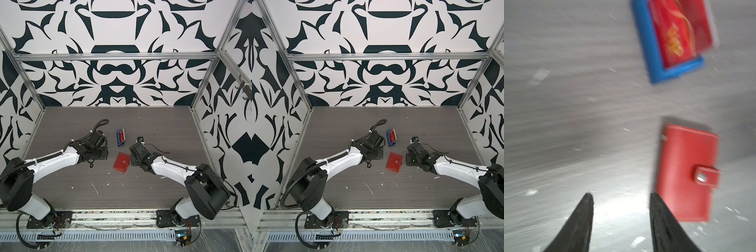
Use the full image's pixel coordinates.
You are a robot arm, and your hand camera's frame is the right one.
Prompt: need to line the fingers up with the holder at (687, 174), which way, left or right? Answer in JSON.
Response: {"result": "right"}

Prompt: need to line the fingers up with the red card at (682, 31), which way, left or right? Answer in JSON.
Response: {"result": "right"}

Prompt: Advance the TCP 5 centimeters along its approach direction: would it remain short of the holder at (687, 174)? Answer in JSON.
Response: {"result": true}

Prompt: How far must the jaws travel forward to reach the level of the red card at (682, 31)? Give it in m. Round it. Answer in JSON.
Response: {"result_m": 0.11}

